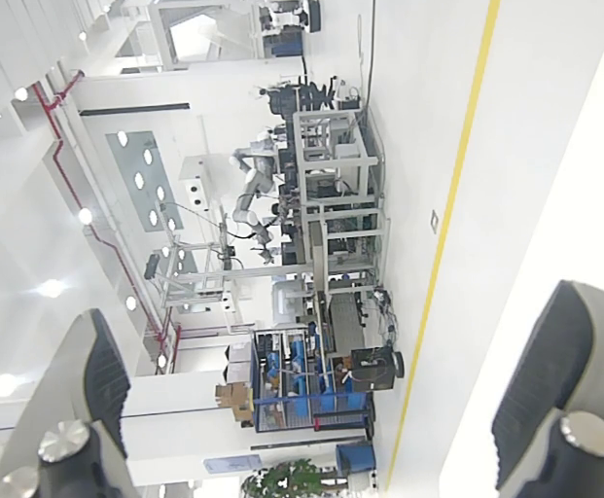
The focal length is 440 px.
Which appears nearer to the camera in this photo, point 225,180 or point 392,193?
point 392,193

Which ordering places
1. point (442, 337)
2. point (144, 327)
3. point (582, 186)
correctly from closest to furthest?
point (582, 186) < point (442, 337) < point (144, 327)

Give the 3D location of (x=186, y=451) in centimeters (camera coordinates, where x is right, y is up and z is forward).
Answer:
(-141.6, -252.0, 518.8)

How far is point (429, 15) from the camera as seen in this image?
2585 mm

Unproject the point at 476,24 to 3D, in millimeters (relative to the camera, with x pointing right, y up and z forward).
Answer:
(782, 988, 1989)

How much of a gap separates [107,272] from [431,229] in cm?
552.5

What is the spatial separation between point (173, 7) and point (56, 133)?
7.427 feet

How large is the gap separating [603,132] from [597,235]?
2.97 inches

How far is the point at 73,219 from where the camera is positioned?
20.437 feet

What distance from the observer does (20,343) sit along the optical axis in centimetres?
531.0

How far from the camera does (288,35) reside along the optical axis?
6.15 m

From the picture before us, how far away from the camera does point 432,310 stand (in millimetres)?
2907

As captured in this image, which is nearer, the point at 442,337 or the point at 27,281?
the point at 442,337

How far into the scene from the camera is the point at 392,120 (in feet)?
11.78

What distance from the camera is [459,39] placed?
2176 mm

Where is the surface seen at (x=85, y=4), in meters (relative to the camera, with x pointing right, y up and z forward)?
(-2.517, 2.817, 5.391)

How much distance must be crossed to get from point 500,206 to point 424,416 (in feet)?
6.58

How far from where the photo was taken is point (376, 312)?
174.57 inches

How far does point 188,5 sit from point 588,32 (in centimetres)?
585.2

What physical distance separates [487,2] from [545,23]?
460 millimetres

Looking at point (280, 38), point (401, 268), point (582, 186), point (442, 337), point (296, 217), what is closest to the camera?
point (582, 186)

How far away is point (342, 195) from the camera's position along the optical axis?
4.07 metres

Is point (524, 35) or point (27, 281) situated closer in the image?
point (524, 35)
